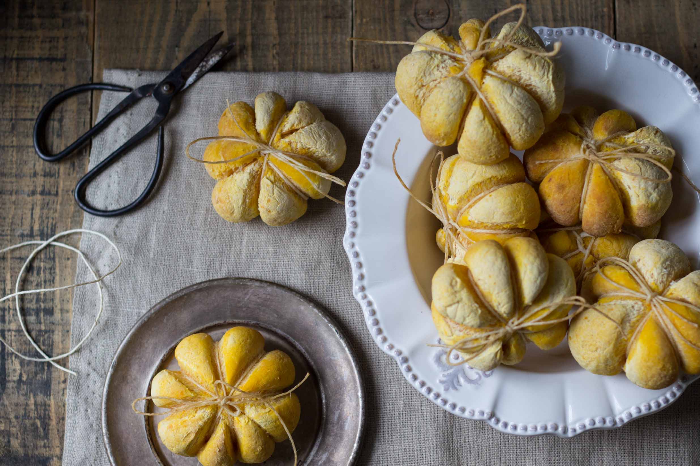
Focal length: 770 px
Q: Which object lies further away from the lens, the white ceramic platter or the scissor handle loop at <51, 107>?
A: The farther one is the scissor handle loop.
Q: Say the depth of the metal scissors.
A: It's about 0.560 m away.
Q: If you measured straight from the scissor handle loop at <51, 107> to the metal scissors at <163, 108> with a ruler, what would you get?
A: Straight line: 0.092 m.
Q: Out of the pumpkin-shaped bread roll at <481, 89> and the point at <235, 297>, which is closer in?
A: Going with the pumpkin-shaped bread roll at <481, 89>.
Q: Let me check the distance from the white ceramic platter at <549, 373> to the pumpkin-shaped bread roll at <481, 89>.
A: Best guess: 0.177 m.
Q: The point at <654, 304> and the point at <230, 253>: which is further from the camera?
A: The point at <230, 253> is the farther one.
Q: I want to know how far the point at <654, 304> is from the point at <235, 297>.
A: About 0.284 m apart.
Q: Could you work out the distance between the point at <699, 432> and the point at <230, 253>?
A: roughly 0.355 m
